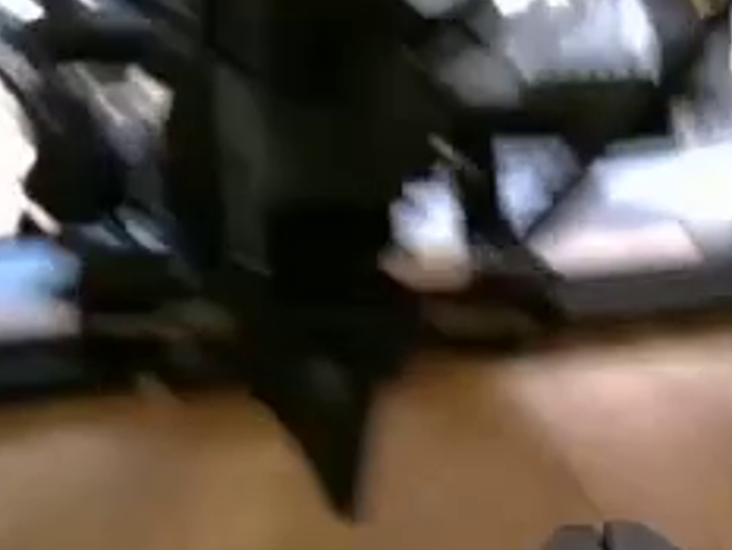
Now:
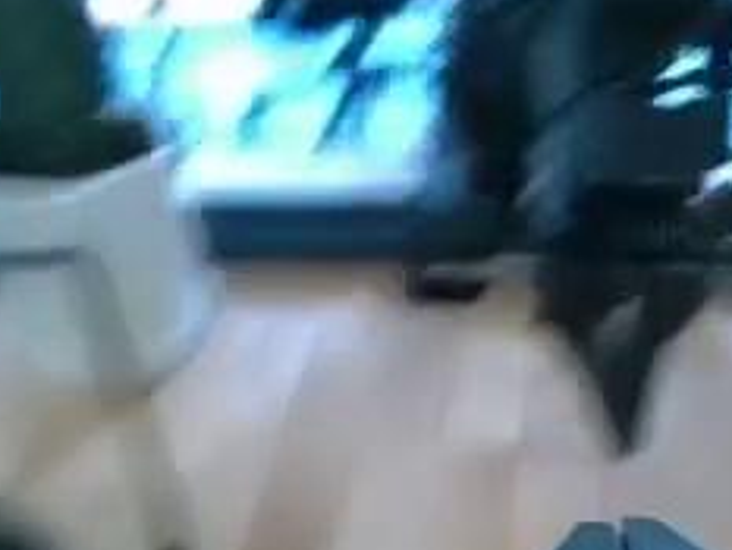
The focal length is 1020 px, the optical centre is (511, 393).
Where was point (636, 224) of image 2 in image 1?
[343, 249]
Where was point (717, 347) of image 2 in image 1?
[483, 426]
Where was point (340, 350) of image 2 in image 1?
[50, 489]
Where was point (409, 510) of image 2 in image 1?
out of view
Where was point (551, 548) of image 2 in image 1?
out of view
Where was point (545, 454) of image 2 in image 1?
out of view
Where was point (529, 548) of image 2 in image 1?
out of view
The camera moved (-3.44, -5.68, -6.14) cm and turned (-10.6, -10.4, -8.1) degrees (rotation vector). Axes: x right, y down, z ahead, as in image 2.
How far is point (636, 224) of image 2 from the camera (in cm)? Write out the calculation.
Same point in image 1: (343, 249)
Lens distortion: small
With the camera's turn undone = (343, 249) rotated by (10.6, 10.4, 8.1) degrees = (563, 42)
Disparity in y = 42 - 224 = -182 px
Pixels from centre = 42 - 393 = -351 px
Depth = (focal length * move down - pixels from centre * move ahead) / disparity = (1020 * (-5.68) - (-351) * (-6.14)) / (-182) = (-5793.6 - 2155.14) / (-182) = -7948.74 / (-182) = 43.7 cm
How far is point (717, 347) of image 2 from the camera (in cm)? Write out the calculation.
Same point in image 1: (483, 426)
Lens distortion: small
With the camera's turn undone = (483, 426) rotated by (10.6, 10.4, 8.1) degrees = (679, 244)
Disparity in y = 244 - 347 = -103 px
Pixels from centre = 244 - 393 = -149 px
Depth = (focal length * move down - pixels from centre * move ahead) / disparity = (1020 * (-5.68) - (-149) * (-6.14)) / (-103) = (-5793.6 - 914.86) / (-103) = -6708.46 / (-103) = 65.1 cm
